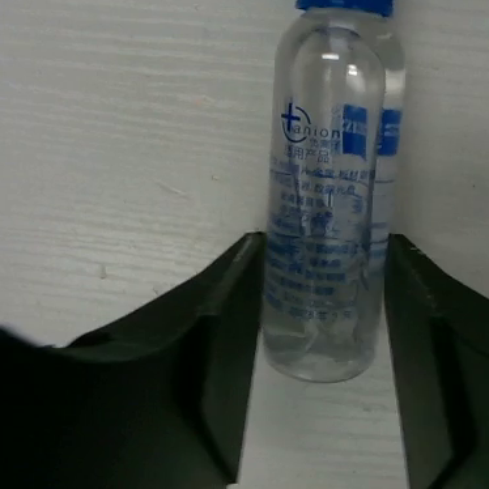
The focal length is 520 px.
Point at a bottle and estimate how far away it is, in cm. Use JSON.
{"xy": [340, 54], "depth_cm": 11.8}
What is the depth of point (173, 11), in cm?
13.7
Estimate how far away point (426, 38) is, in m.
0.138
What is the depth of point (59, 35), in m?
0.139
